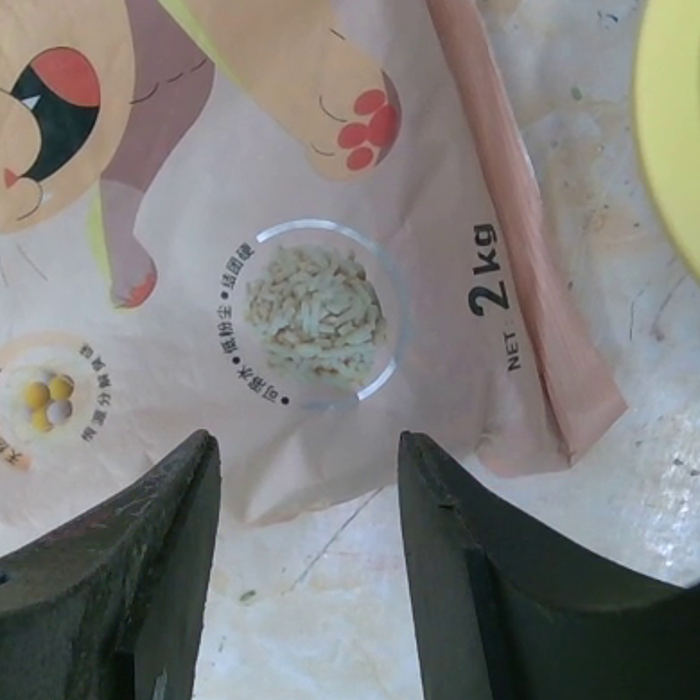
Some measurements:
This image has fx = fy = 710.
Q1. Is the target, the pink litter pouch @ column 115, row 182, left or right of where the fingers are?
A1. left

Q2. What is the projected distance from the fingertips to the pink litter pouch @ column 115, row 182 along the approach direction? A rough figure will do.
A2. around 7 centimetres

